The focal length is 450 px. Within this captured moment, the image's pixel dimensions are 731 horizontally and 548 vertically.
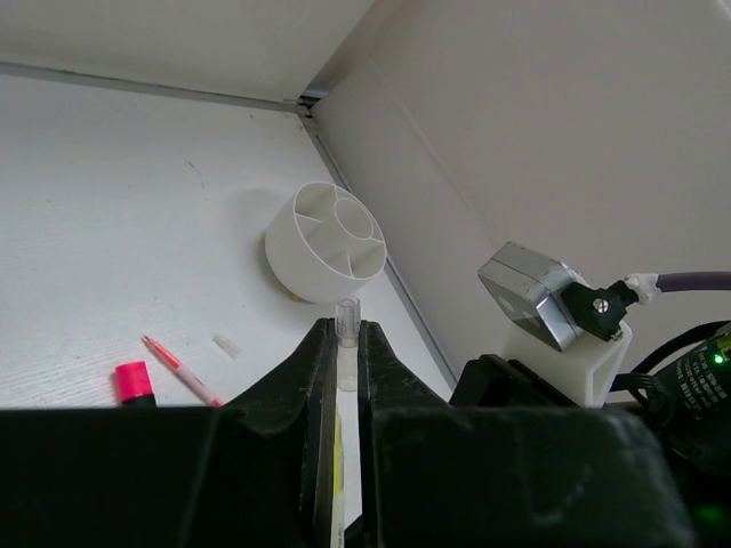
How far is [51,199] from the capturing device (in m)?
0.445

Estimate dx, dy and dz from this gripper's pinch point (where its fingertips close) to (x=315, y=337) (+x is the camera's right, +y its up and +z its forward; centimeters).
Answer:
(-0.9, 0.1, -2.6)

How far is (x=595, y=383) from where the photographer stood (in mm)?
191

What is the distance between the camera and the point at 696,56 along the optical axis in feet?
1.761

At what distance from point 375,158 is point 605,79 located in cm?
39.1

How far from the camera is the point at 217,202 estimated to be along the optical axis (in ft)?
1.926

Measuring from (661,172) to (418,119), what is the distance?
38.2 centimetres

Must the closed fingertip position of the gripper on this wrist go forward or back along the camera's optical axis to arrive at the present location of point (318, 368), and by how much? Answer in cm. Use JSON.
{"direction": "back", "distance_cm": 5.0}

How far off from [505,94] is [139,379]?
625mm

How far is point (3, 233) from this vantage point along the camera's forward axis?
1.319 feet

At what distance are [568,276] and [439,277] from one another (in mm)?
603

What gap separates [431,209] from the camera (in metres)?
0.783

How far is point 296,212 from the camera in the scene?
57.8 cm

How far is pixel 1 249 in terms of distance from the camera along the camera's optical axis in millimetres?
395

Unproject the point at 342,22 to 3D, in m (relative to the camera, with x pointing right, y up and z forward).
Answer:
(-0.042, 0.410, 0.704)

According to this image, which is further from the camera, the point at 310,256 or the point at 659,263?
the point at 659,263

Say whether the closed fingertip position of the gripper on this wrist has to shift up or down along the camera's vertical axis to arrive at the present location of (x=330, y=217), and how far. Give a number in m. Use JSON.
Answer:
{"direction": "up", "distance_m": 0.094}

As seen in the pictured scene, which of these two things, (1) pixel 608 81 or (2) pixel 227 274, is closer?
(2) pixel 227 274

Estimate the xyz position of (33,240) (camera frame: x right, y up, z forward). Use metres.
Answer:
(-0.315, 0.038, 0.416)

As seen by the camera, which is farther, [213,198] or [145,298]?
[213,198]

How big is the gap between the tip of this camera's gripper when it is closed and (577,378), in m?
0.110

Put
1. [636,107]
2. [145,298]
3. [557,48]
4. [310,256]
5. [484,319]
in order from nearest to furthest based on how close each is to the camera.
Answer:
[145,298] → [310,256] → [636,107] → [557,48] → [484,319]

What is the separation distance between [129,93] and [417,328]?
540 mm

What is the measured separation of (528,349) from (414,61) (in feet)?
2.248

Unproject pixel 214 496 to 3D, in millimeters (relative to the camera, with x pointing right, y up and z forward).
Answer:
(-13, -17, 36)

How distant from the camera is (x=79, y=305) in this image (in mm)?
416

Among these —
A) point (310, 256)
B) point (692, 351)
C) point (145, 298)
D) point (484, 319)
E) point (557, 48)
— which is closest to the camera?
point (692, 351)
